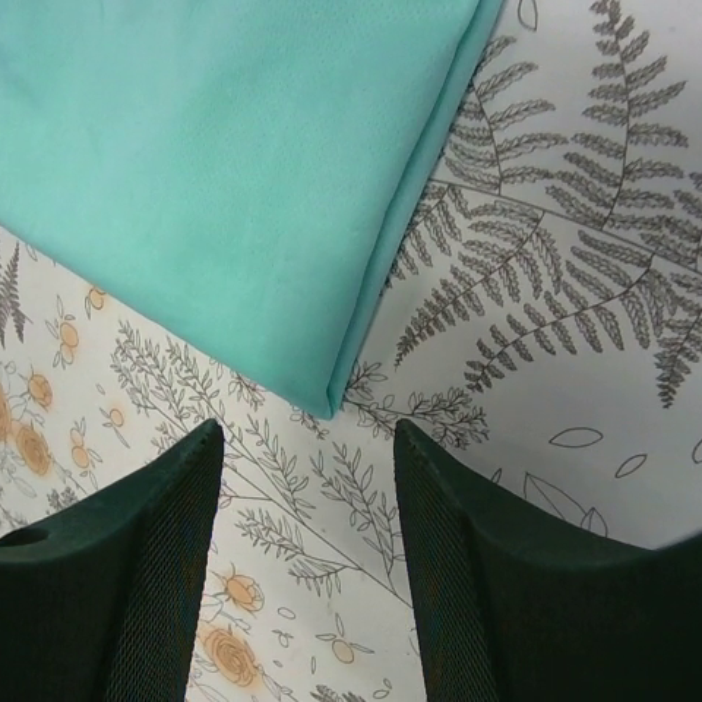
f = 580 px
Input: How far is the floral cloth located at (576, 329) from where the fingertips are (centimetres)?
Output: 7.0
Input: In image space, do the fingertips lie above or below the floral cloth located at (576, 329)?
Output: below
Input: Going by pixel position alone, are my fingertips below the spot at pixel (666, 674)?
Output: no
